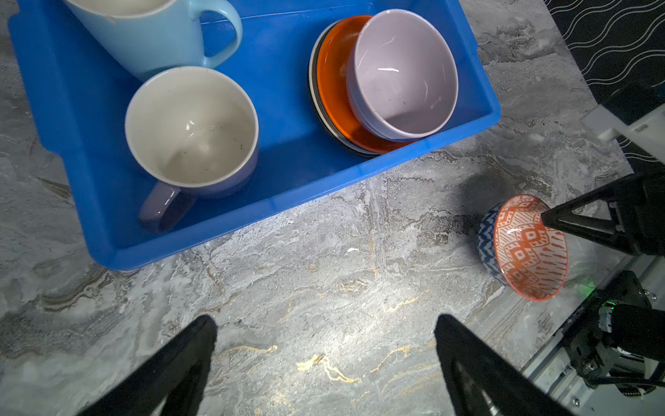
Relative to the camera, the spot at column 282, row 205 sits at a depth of 0.169 m.
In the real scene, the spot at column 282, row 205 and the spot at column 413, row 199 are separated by 0.208 m, point to point.
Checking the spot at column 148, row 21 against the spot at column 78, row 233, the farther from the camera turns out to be the spot at column 78, row 233.
